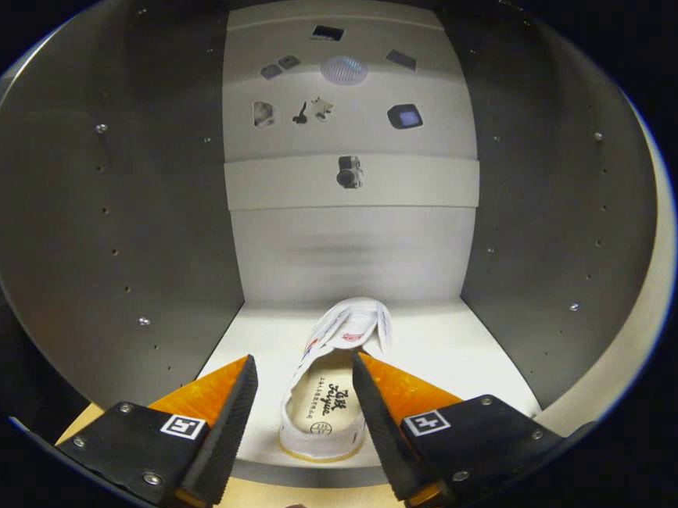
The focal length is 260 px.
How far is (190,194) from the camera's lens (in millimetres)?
213

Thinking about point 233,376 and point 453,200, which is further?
point 453,200

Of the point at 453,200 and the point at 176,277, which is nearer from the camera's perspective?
the point at 176,277

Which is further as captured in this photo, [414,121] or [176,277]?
[414,121]

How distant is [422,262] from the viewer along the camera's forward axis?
0.339 meters

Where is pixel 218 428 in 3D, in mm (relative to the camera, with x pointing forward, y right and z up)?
(65, -41, -75)

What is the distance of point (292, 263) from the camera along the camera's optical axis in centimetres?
33.8

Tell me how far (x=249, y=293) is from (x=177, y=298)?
0.551 ft

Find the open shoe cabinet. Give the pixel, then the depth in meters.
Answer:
[470, 353], 0.242 meters

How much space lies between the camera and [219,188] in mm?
277

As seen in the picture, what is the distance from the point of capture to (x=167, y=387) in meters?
0.149

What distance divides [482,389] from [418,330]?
12.3cm

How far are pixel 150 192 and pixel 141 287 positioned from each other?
84mm

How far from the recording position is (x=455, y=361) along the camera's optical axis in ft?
0.766

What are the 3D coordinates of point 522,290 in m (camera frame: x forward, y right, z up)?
(0.209, 0.189, -0.041)

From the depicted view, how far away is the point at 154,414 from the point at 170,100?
262mm

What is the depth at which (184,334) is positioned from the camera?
19.2 cm

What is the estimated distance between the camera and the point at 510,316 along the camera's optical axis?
22.6 centimetres

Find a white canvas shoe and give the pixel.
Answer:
[330, 384]
